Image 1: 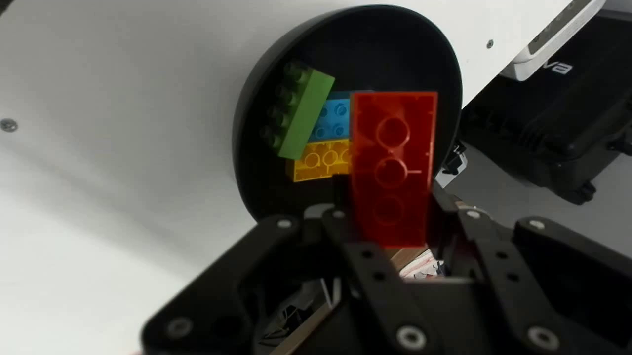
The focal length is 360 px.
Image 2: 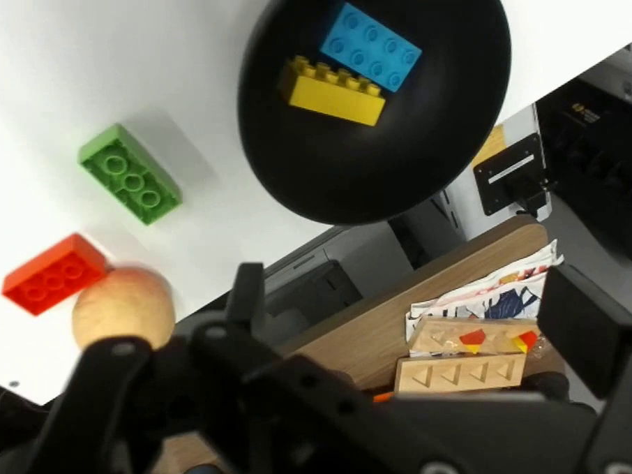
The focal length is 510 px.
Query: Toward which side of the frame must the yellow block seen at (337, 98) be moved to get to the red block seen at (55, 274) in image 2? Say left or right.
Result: left
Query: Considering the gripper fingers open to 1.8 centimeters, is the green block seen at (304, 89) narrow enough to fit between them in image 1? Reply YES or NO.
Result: NO
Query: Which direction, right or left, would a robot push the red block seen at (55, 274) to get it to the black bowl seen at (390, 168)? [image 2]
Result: right
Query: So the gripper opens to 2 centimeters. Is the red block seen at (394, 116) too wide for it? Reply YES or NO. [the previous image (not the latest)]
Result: YES
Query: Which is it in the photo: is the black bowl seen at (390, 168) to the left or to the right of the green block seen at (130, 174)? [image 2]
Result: right
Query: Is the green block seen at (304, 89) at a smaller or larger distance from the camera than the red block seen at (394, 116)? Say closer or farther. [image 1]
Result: farther
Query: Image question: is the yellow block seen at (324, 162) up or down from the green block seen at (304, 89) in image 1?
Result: down
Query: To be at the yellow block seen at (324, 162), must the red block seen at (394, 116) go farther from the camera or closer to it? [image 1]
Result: farther
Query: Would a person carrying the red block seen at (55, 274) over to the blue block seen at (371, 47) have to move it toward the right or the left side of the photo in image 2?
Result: right
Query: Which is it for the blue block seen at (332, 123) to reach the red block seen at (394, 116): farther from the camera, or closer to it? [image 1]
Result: closer
